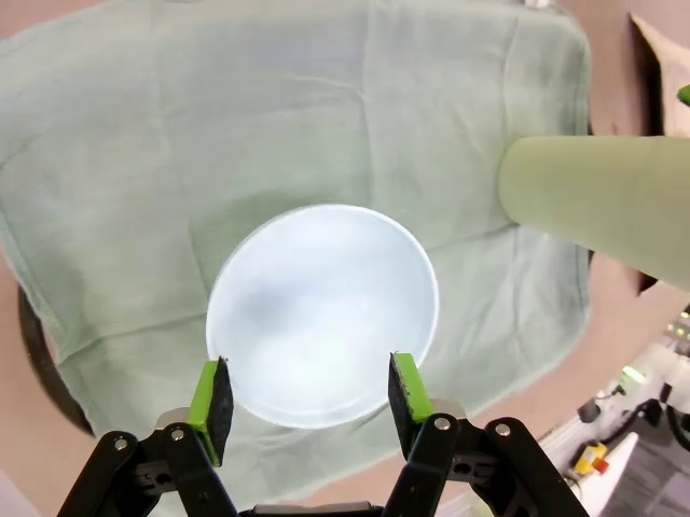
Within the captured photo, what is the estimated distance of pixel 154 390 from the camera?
8.28 inches

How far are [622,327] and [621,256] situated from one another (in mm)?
338

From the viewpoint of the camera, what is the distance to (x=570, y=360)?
1.255ft

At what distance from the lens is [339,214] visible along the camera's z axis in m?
0.179

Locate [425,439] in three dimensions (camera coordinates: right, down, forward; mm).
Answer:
(24, 46, 96)

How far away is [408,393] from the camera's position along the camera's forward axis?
0.396 feet

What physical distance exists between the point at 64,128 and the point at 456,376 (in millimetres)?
318

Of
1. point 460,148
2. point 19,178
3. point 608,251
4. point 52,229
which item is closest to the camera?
point 19,178

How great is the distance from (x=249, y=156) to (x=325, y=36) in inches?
3.04

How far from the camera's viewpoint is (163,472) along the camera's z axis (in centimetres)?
9.3

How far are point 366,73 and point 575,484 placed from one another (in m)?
1.091

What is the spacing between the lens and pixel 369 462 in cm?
26.9

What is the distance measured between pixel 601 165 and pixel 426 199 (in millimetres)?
111

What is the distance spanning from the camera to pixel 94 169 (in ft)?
0.550

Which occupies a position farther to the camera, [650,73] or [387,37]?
[650,73]

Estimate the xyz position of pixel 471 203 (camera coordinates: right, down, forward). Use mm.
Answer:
(92, -43, 255)

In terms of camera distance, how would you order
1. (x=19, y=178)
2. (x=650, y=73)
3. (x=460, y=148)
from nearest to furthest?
(x=19, y=178) → (x=460, y=148) → (x=650, y=73)

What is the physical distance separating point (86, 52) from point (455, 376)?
33.3cm

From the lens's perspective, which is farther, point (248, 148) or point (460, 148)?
point (460, 148)

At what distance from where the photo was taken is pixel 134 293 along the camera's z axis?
0.192 m

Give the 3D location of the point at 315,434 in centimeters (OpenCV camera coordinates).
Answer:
(-1.6, 12.0, 26.2)

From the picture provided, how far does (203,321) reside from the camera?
8.31 inches
